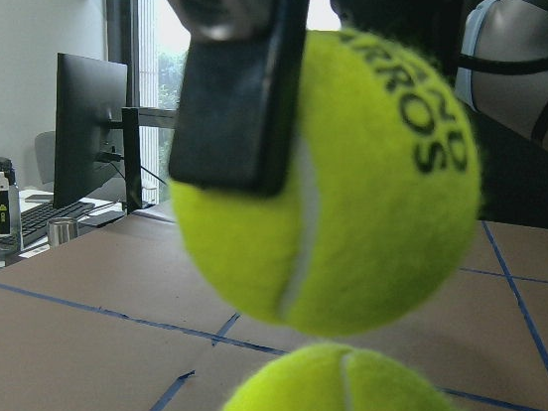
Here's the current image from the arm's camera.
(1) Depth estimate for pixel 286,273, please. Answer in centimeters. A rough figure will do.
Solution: 12 cm
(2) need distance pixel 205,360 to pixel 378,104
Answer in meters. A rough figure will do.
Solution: 0.48 m
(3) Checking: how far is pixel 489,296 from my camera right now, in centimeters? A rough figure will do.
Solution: 75 cm
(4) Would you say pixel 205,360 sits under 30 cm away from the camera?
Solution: No
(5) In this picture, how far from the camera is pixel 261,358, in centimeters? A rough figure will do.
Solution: 55 cm
